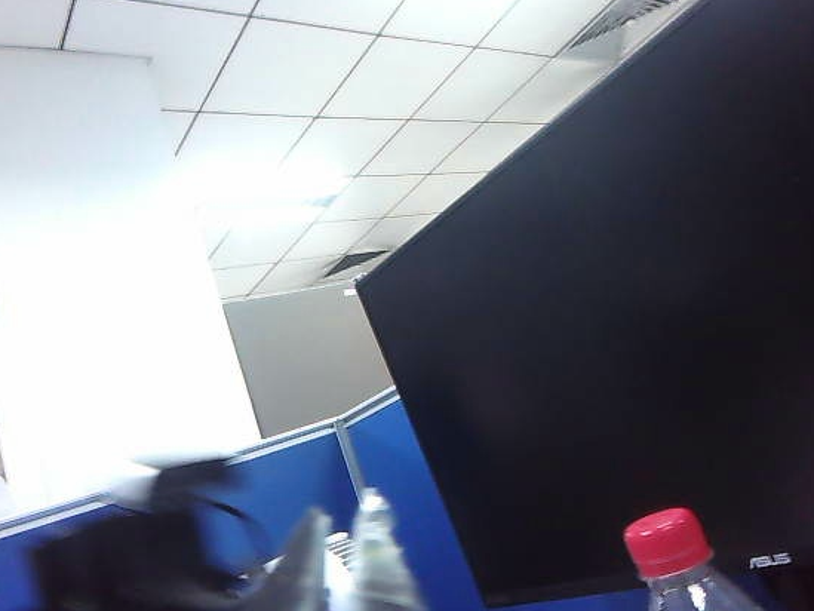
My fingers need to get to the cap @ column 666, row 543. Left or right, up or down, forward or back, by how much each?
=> right: 10.2 centimeters / down: 13.5 centimeters / forward: 9.4 centimeters
